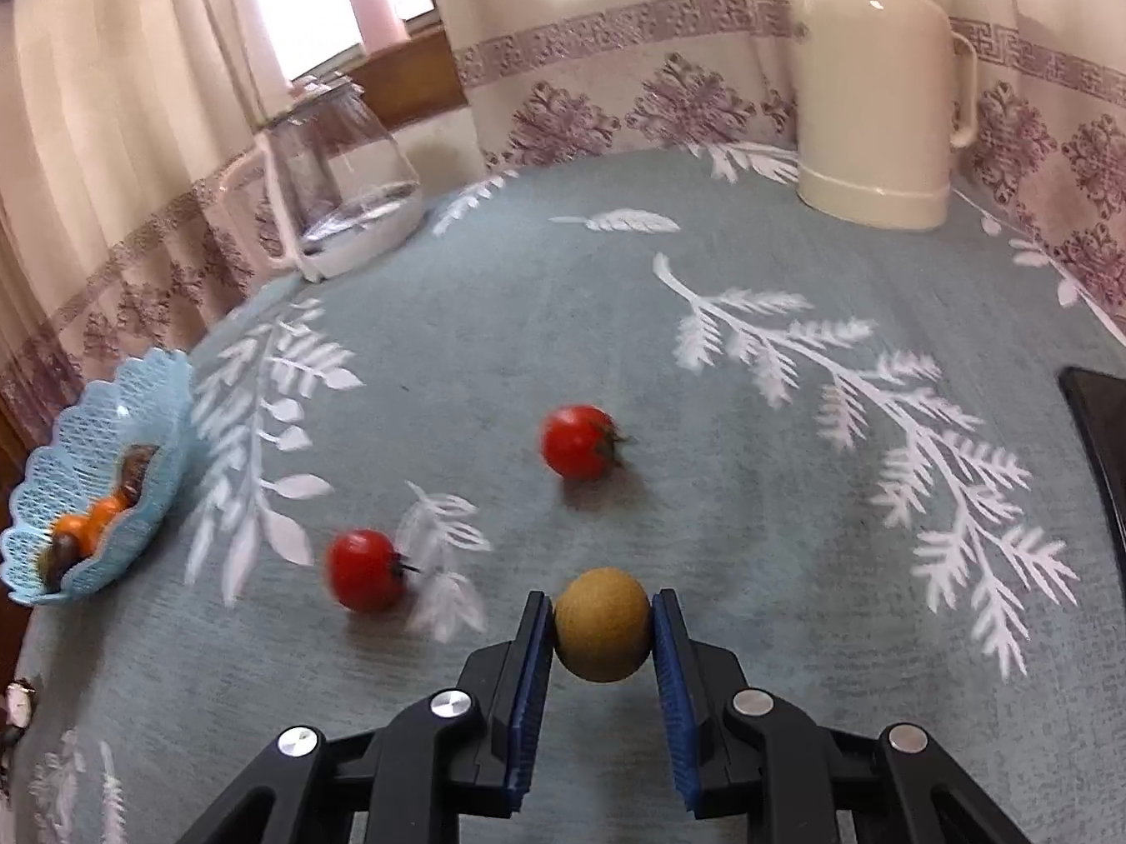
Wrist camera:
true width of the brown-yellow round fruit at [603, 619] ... 2.1 cm.
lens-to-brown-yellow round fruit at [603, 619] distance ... 10.9 cm.
